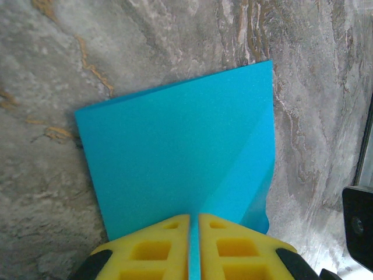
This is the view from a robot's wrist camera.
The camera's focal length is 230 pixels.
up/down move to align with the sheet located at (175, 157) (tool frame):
0.032m up
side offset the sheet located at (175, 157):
0.006m left
